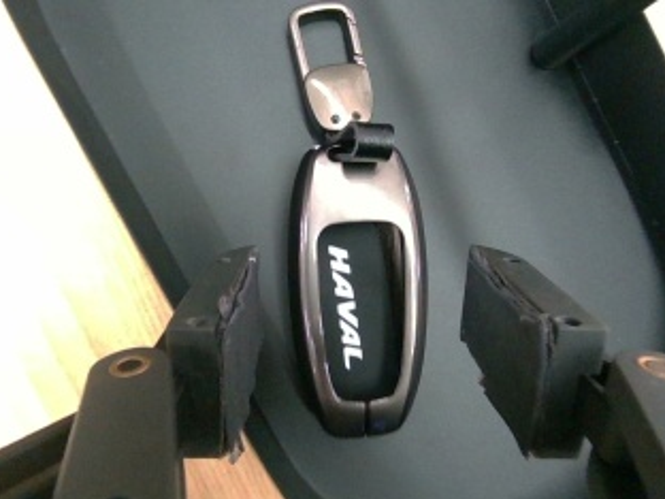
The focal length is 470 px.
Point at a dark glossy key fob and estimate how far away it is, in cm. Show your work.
Pixel: (357, 244)
Endpoints: (290, 292), (425, 292)
Span in pixels = 425 - 290 = 135 px
Real span ~ 4.1 cm
Distance from the camera = focal length * real span / span in pixels = 470 * 4.1 / 135 = 14.3 cm
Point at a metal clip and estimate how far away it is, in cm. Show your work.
Pixel: (337, 82)
Endpoints: (299, 73), (363, 58)
Span in pixels = sqrt((363 - 299)**2 + (73 - 58)**2) = 66 px
Real span ~ 2.2 cm
Distance from the camera = focal length * real span / span in pixels = 470 * 2.2 / 66 = 15.7 cm
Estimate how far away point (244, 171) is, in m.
0.148
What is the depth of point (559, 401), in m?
0.071
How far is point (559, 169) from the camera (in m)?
0.160
